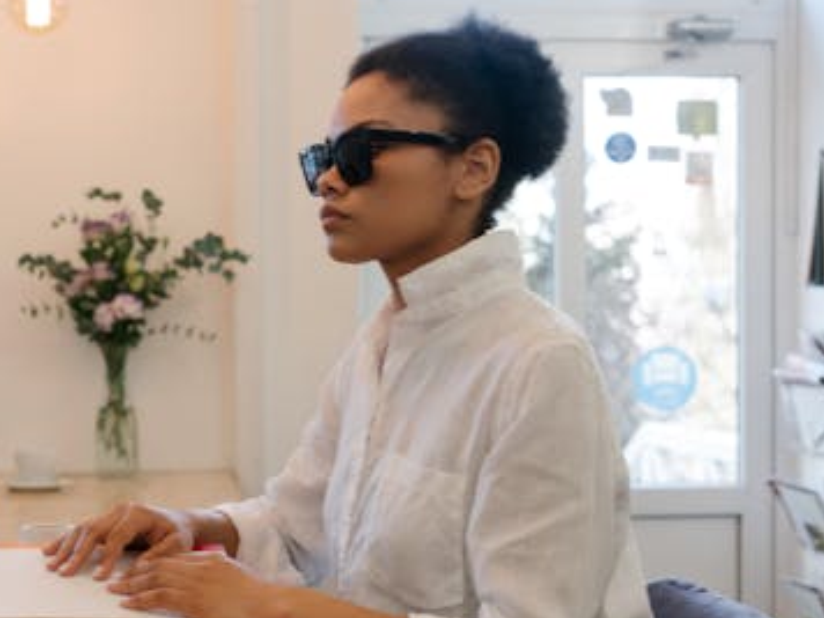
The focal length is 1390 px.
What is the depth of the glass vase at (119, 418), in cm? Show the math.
Edge pixels: (115, 343), (115, 476)
Actual span ≈ 29.8 cm
Span in the image = 476 − 343 = 133 px
Distance = focal length × actual span / span in the image = 1390 × 29.8 / 133 = 311.4 cm
